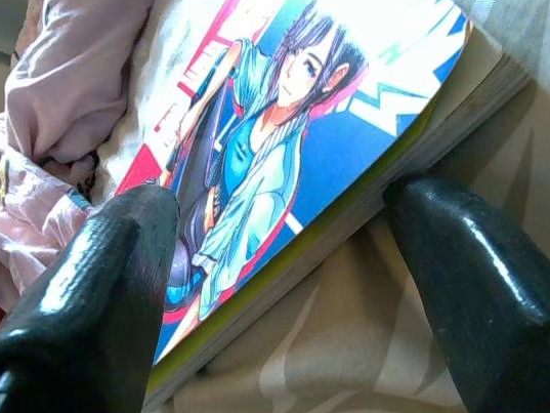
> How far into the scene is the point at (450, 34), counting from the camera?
around 3.1 inches
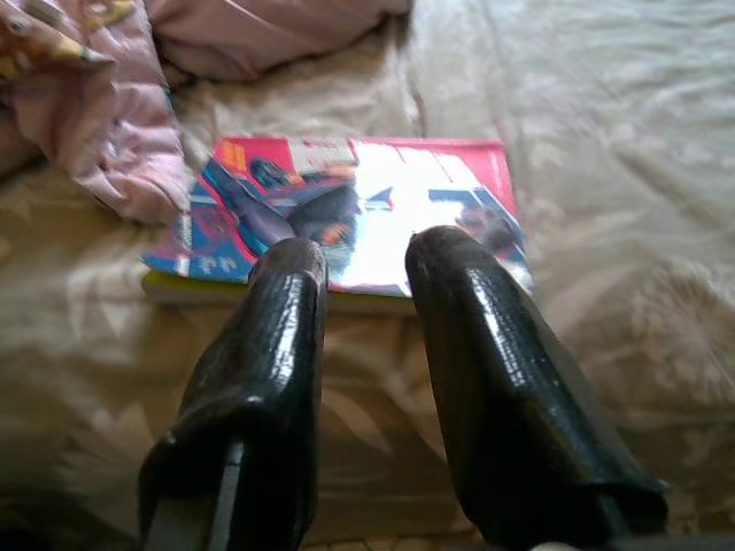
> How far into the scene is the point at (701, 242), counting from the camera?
around 9.6 inches
